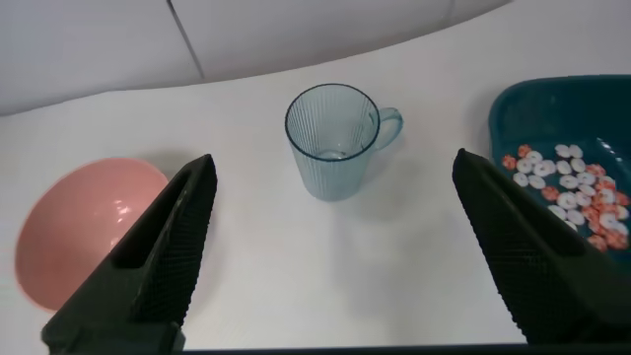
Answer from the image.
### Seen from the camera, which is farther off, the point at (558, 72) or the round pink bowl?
the point at (558, 72)

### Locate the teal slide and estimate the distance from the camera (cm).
not in frame

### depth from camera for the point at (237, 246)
35.1 cm

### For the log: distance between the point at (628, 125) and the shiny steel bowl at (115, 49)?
shiny steel bowl not found

